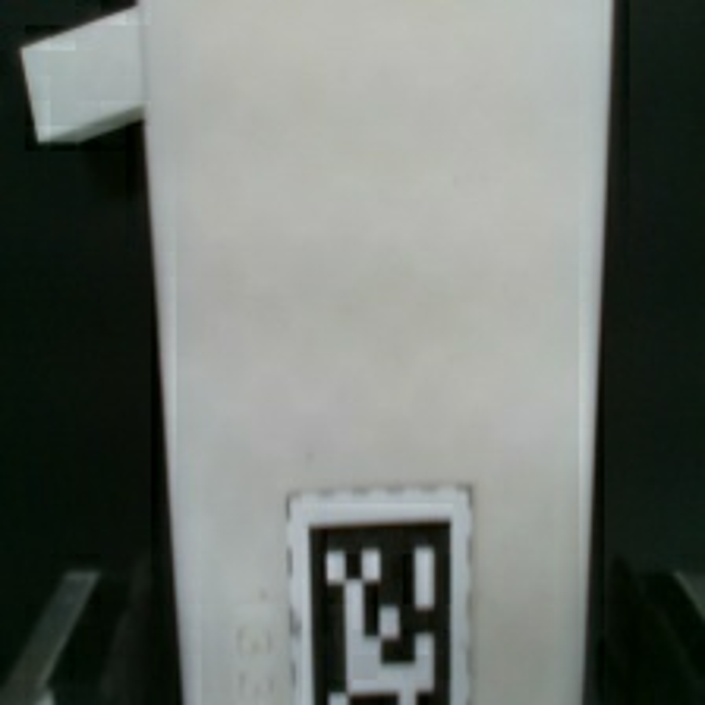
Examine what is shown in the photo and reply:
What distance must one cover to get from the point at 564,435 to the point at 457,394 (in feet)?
0.05

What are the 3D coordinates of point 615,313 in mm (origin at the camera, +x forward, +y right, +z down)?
(230, 119, -9)

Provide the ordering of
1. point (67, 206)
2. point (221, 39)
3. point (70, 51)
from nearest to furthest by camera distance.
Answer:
point (221, 39) < point (70, 51) < point (67, 206)

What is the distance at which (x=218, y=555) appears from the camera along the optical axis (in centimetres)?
7.1

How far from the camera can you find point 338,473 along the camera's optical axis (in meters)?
0.07

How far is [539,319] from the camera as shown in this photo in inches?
2.61

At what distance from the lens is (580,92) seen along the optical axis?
6.3 centimetres

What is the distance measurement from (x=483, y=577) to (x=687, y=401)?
214 millimetres

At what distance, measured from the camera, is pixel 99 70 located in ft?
0.63

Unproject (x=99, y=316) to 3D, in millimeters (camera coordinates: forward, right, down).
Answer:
(233, -121, -8)

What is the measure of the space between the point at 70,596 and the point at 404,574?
0.05 meters

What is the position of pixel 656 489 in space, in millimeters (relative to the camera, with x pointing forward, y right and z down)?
(240, 144, 39)

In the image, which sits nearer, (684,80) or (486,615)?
(486,615)

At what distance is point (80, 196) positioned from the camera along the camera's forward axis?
22.7cm

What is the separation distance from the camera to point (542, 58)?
62 mm

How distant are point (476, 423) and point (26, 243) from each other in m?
0.24

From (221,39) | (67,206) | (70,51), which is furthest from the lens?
(67,206)

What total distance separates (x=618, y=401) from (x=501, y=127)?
0.667 feet

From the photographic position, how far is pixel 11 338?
9.23 inches

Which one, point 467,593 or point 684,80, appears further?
point 684,80

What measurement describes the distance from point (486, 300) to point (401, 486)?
0.060ft

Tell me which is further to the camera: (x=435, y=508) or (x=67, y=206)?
(x=67, y=206)

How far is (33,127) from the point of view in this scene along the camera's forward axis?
0.22 m
